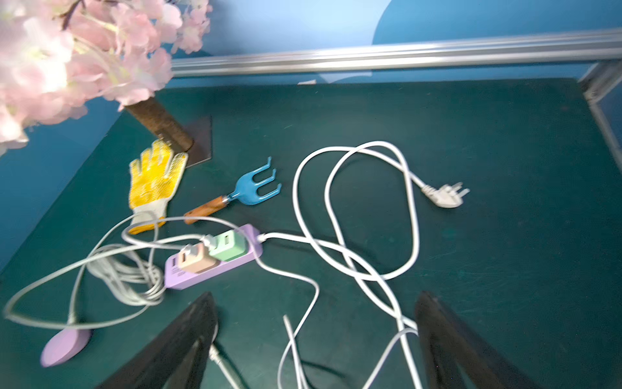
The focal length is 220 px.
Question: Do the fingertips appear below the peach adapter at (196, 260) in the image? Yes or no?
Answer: Yes

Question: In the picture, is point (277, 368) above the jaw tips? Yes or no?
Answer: No

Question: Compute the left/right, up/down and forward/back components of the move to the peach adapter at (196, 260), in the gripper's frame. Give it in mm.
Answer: 172 to the left, 152 down, 176 forward

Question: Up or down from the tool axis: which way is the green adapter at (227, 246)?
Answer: down

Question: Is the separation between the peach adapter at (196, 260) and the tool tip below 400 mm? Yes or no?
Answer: Yes

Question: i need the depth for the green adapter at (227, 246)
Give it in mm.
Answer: 324

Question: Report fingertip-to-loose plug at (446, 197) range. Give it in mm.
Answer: 324

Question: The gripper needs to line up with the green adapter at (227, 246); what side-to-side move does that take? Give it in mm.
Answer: 127 to the left

